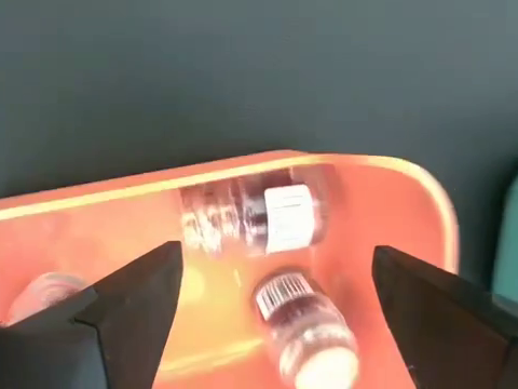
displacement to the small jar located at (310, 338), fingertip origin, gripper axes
0.013 meters right / 0.043 meters down / 0.011 meters forward.

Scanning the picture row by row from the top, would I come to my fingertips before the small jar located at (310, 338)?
Yes.

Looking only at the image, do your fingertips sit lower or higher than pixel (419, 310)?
Higher.

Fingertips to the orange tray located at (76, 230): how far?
Approximately 0.101 meters.

